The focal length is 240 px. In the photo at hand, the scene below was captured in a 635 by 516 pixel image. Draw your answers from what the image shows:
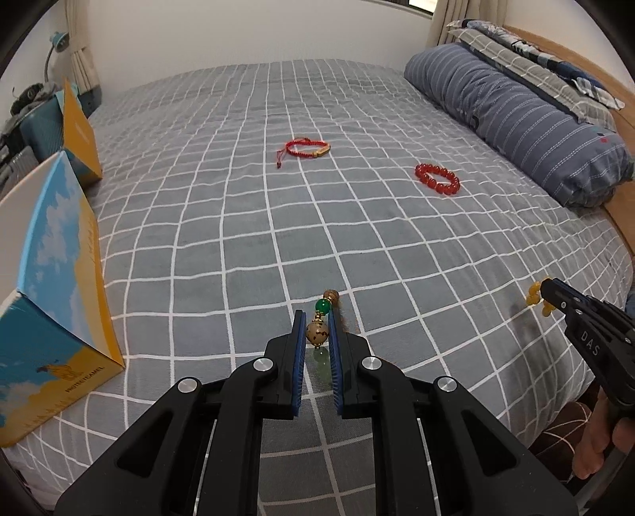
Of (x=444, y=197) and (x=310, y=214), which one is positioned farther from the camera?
(x=444, y=197)

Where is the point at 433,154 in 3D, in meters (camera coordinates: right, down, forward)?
(0.223, -0.201, 0.392)

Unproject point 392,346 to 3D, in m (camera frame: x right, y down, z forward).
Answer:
(0.057, 0.064, 0.166)

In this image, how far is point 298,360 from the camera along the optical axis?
0.08 m

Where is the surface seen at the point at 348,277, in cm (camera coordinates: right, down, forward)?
(2.8, 1.4, 20.2)

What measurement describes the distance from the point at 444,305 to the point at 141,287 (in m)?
0.27

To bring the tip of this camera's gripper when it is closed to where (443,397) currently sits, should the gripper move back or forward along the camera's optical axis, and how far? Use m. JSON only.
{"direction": "back", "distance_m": 0.075}

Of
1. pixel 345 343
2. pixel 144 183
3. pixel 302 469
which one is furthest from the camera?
pixel 144 183

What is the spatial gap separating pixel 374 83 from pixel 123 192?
2.955ft

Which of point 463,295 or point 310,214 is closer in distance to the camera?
point 463,295

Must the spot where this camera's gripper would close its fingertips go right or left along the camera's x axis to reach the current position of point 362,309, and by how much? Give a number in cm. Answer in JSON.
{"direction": "right", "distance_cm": 3.7}

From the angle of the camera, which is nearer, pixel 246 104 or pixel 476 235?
pixel 476 235

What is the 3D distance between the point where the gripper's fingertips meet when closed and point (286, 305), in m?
0.06

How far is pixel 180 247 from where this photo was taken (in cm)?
21.0

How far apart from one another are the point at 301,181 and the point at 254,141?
0.16m

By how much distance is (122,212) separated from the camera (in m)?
0.24

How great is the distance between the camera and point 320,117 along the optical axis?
0.48m

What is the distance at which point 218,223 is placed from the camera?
0.23 m

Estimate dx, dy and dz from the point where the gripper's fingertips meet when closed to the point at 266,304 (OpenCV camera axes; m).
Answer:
(-0.038, -0.001, 0.054)

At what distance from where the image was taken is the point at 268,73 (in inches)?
28.23

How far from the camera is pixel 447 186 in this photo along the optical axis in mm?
310

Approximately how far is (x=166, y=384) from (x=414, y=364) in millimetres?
181

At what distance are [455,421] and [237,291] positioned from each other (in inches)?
6.88

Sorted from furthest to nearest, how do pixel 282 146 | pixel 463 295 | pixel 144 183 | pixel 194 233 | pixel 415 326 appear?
pixel 282 146
pixel 144 183
pixel 194 233
pixel 463 295
pixel 415 326

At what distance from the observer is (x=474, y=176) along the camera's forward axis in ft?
1.16

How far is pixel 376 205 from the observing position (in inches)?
10.43

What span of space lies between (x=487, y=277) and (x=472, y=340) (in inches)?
3.34
